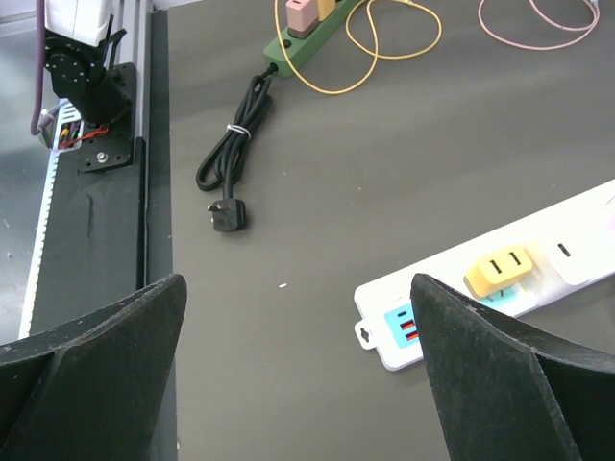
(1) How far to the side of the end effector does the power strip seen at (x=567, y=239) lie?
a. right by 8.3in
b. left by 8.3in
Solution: a
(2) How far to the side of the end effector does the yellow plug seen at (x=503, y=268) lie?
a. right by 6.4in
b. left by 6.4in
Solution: a
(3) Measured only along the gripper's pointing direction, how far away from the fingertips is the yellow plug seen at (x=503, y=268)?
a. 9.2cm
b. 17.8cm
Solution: a
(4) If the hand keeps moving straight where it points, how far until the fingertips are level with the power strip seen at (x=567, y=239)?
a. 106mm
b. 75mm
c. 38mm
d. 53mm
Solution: a
